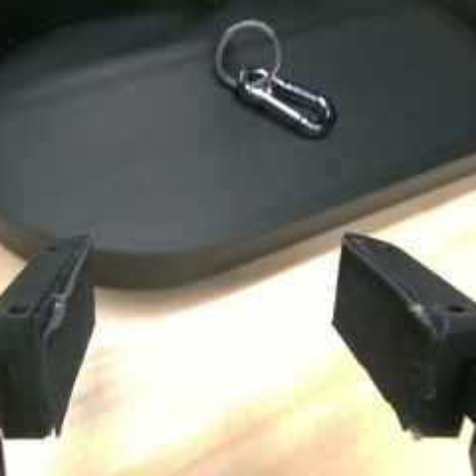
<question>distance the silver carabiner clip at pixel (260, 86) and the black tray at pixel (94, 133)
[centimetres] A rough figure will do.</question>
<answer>8</answer>
